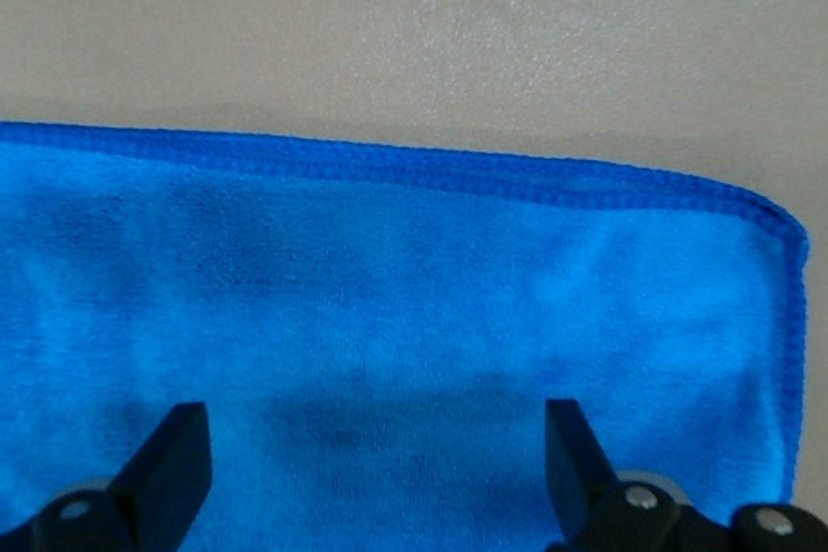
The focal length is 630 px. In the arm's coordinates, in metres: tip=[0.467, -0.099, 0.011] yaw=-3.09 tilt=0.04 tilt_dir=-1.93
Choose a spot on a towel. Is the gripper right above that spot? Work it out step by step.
Towel: pixel (376, 309)
Spot straight below the gripper: (378, 407)
Gap right in the picture ≈ -0.001 m
Gap up in the picture ≈ 0.027 m
Picture right, in the arm's axes = (cos(yaw), sin(yaw)) = (cos(-3.09), sin(-3.09)) = (-0.999, -0.052)
Picture up, in the arm's axes = (-sin(yaw), cos(yaw)) = (0.052, -0.999)
Move = gap right × picture right + gap up × picture up = -0.001 × (-0.999, -0.052) + 0.027 × (0.052, -0.999) = (0.002, -0.027) m
Target = tip + move = (0.467, -0.099) + (0.002, -0.027) = (0.469, -0.126) m
Distance to move = √(0.002² + (-0.027)²) = 0.027 m
Lined up (within 0.02 m)? 0.027 ≥ 0.02, so no
